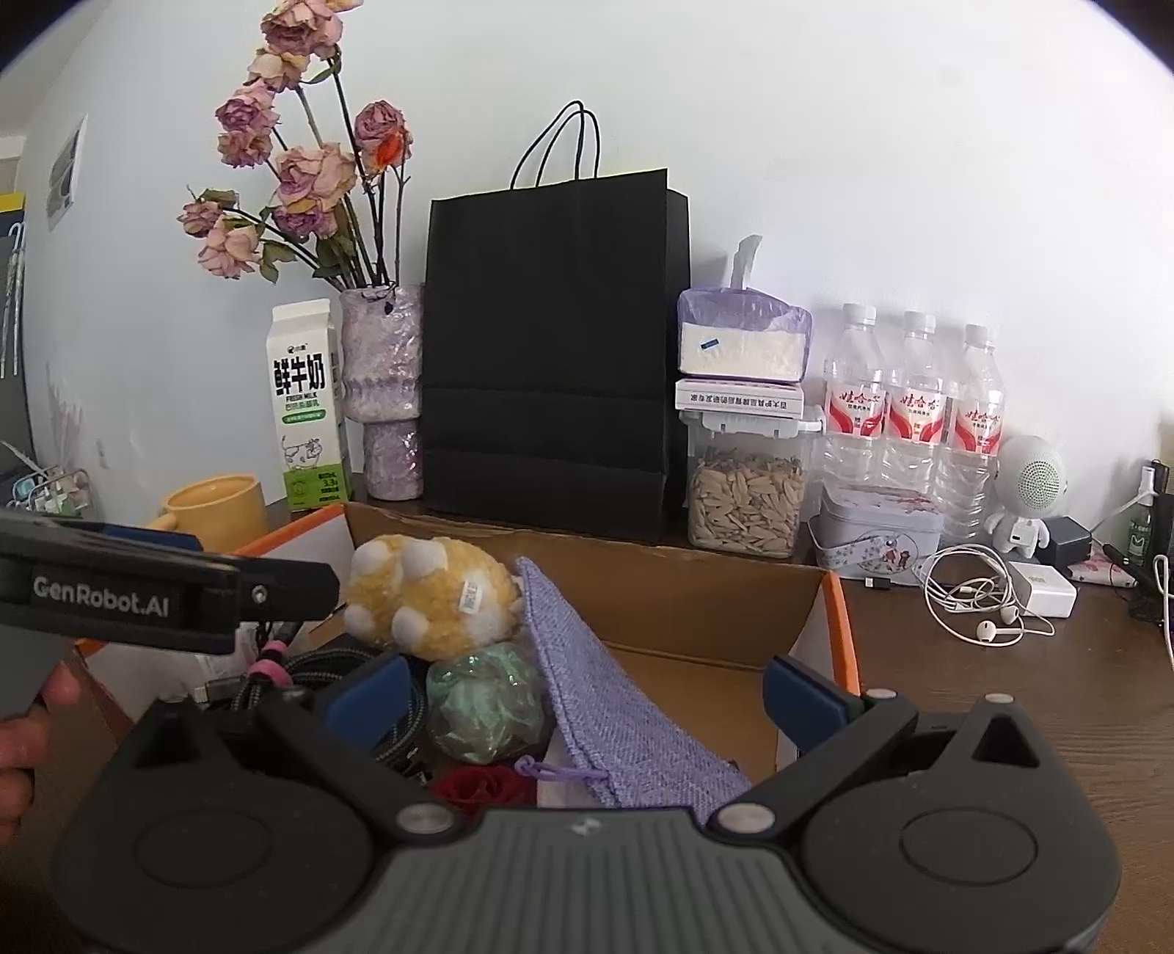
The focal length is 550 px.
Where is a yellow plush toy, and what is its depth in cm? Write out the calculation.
Location: (438, 597)
Opposite edges: (424, 658), (444, 537)
Apparent span = √((444 − 424)² + (658 − 537)²) = 123 px
Real span ≈ 5.2 cm
Depth = focal length × real span ÷ apparent span = 550 × 5.2 ÷ 123 = 23.3 cm
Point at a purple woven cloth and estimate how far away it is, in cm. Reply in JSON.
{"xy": [613, 730], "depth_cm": 19.5}
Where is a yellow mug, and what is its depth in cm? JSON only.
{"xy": [221, 511], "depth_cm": 36.6}
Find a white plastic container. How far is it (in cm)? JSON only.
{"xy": [866, 531], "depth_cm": 39.8}
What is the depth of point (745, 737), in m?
0.251
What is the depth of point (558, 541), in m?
0.315
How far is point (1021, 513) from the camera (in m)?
0.410
